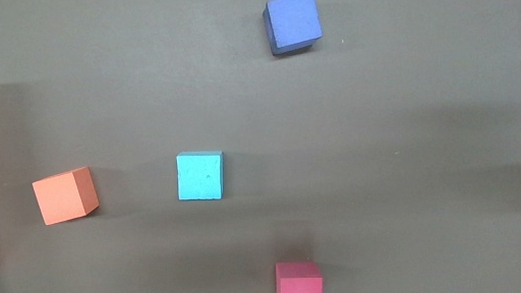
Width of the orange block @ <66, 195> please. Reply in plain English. Somewhere near 7.6 cm.
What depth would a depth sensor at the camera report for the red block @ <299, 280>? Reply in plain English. Somewhere near 54.9 cm.
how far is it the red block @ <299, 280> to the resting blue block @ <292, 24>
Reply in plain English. Around 34.1 cm.
